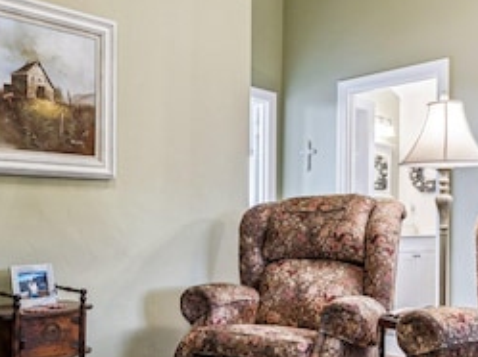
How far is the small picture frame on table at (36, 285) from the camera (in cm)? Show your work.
Opposite edges: (11, 285), (55, 285)
True size ≈ 20.6 cm
Apparent size = 55 − 11 = 44 px
Focal length ≈ 570 px
Depth = focal length × true size ÷ apparent size = 570 × 20.6 ÷ 44 = 266.9 cm
